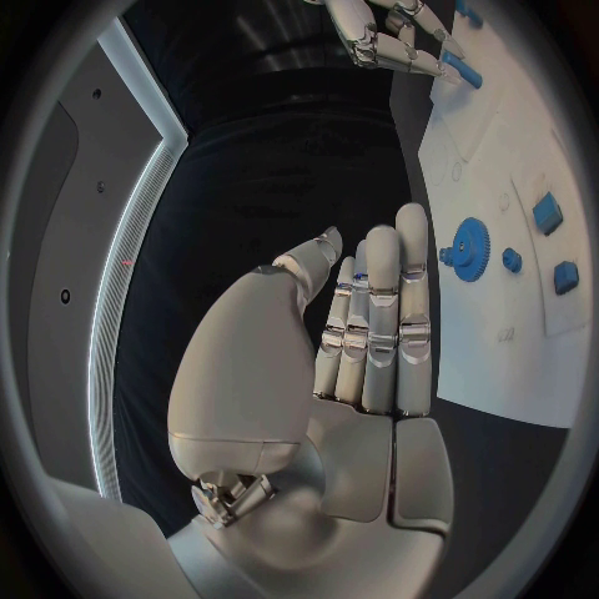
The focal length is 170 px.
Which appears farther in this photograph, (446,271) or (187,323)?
(187,323)

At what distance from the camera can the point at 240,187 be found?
858mm

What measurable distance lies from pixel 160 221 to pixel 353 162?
4.518ft

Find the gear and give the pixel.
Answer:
[471,247]

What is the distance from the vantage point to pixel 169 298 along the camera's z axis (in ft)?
2.607

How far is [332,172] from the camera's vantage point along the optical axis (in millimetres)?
769

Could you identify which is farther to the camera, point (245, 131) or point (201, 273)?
point (245, 131)

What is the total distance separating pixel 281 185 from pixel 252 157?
0.326m

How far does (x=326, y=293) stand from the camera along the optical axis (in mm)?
625

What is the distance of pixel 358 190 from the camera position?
0.723 meters

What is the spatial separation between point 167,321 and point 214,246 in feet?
1.418

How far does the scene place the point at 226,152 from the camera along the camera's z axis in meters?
0.973

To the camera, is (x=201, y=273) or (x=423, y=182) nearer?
(x=423, y=182)

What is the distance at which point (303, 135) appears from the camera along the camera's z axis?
868 mm

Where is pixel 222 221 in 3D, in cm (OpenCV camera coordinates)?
(-42.9, -34.4, 82.7)

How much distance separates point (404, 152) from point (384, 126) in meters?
0.818

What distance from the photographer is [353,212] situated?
703 millimetres

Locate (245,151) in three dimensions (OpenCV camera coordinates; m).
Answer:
(-0.377, -0.797, 0.931)
